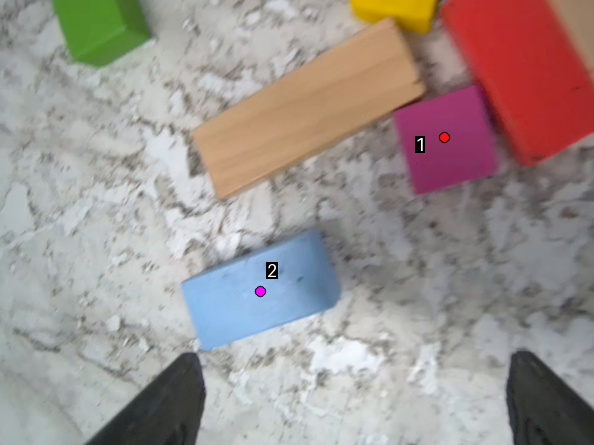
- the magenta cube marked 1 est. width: 3.1 centimetres
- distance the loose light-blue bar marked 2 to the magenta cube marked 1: 8.9 centimetres
